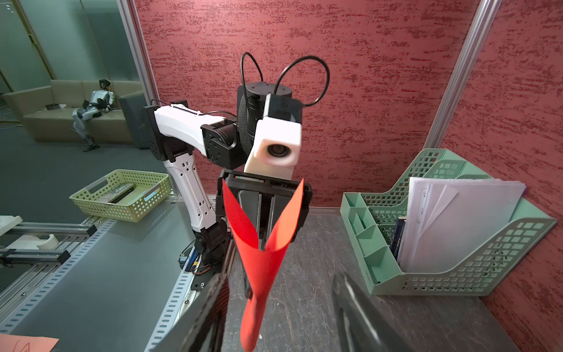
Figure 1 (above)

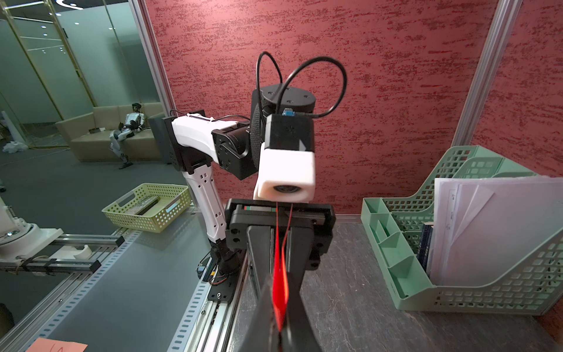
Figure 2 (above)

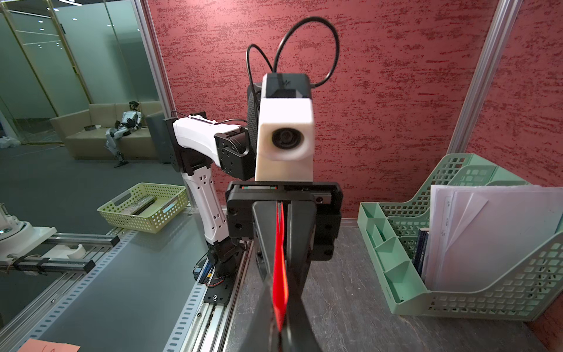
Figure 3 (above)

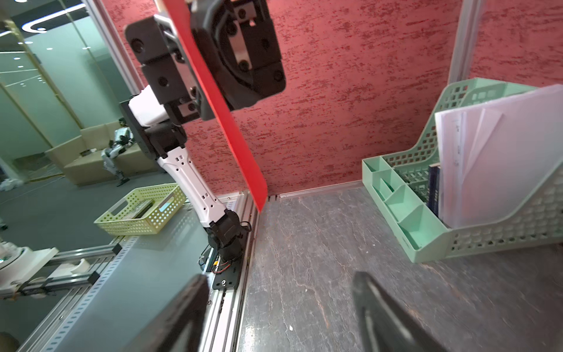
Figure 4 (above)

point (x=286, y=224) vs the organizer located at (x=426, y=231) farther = Point (x=286, y=224)
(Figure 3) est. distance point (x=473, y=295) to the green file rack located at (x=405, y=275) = 0.13 metres
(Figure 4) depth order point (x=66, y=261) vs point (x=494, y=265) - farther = Point (x=66, y=261)
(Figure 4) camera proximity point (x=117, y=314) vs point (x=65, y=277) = Point (x=117, y=314)
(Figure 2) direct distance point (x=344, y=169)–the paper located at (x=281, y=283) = 0.75 metres
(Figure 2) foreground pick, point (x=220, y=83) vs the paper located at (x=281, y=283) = The paper located at (x=281, y=283)
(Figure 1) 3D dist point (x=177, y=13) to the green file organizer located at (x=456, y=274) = 1.03 metres
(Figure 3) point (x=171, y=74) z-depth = 0.70 metres
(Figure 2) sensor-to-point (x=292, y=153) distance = 0.12 metres
